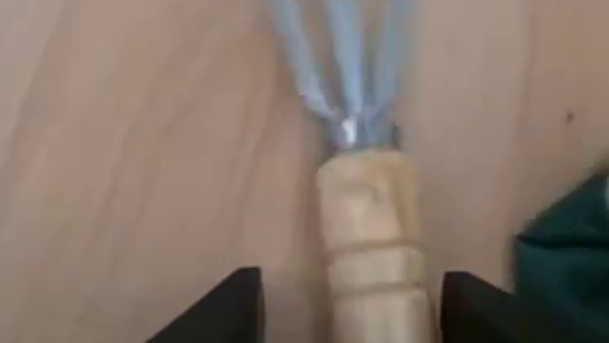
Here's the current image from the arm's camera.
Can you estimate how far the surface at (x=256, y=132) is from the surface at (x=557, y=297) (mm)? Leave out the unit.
60

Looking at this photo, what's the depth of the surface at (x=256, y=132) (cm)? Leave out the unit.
11.6

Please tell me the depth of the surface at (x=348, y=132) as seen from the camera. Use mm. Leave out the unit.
117

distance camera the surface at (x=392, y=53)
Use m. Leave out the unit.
0.125

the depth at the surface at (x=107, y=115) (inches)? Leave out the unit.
4.4

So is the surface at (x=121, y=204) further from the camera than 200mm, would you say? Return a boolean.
false

